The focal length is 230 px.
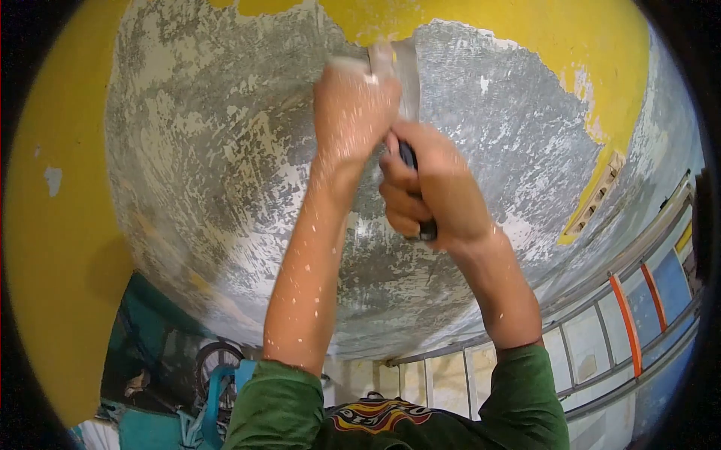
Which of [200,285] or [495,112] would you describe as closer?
[495,112]

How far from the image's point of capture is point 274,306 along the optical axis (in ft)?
0.705

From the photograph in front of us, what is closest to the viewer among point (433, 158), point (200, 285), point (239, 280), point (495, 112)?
point (433, 158)

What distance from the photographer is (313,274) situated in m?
0.195

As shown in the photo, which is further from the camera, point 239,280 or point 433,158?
point 239,280

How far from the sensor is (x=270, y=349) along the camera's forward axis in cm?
21.5

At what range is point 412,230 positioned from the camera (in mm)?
184

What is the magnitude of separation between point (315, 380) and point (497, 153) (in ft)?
1.231

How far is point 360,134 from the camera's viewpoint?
0.532 feet

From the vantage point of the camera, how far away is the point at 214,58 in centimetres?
17.9

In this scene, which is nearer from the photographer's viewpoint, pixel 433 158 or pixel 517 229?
pixel 433 158

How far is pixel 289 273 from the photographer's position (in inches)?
7.83

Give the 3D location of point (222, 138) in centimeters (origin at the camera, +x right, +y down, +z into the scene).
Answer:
(-18.8, -12.3, 26.5)

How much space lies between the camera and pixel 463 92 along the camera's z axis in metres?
0.216

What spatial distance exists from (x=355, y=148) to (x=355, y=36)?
0.139 meters

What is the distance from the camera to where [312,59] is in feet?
0.645

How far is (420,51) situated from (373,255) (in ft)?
1.199

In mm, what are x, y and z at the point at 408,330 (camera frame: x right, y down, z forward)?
(200, 409, 835)

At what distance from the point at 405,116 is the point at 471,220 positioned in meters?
0.109

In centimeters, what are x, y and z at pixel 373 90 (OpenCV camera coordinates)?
(1.2, -10.5, 15.5)

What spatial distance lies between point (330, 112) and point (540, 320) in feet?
1.150

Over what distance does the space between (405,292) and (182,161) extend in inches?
22.67

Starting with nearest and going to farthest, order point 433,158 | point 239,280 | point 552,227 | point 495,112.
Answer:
point 433,158 < point 495,112 < point 552,227 < point 239,280
